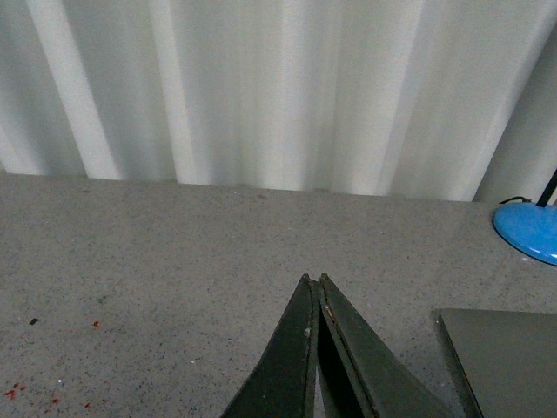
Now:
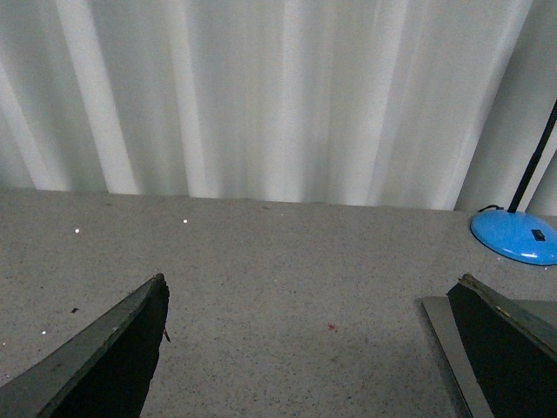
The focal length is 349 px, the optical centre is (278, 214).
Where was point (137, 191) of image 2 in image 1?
[118, 175]
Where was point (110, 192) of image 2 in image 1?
[89, 176]
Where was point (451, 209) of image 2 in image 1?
[471, 199]
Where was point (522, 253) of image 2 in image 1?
[552, 254]
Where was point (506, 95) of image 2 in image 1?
[544, 69]
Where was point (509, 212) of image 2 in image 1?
[538, 205]
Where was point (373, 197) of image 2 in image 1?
[383, 184]
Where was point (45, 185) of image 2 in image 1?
[16, 169]
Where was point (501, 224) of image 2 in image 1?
[529, 219]
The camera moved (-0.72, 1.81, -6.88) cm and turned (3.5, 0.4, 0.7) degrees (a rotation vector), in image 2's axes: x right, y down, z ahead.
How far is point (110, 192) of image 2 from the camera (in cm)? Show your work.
Match in image 1: (89, 176)
Lens distortion: small
Corrected for the turn = (89, 176) rotated by (-3.5, -0.4, -0.7) degrees = (86, 200)
Disparity in x = 86 - 110 = -24 px
Pixels from centre = 86 - 278 = -192 px
Depth = (focal length · move right - pixels from centre · move ahead) / disparity = (349 · (-0.72) - (-192) · (-6.88)) / (-24) = (-251.28 - 1320.96) / (-24) = -1572.24 / (-24) = 65.5 cm
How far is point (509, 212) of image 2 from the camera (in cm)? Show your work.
Match in image 1: (538, 205)
Lens distortion: small
Corrected for the turn = (538, 205) rotated by (-3.5, -0.4, -0.7) degrees = (534, 223)
Disparity in x = 534 - 509 = 25 px
Pixels from centre = 534 - 278 = 256 px
Depth = (focal length · move right - pixels from centre · move ahead) / disparity = (349 · (-0.72) - 256 · (-6.88)) / 25 = (-251.28 - (-1761.28)) / 25 = 1510 / 25 = 60.4 cm
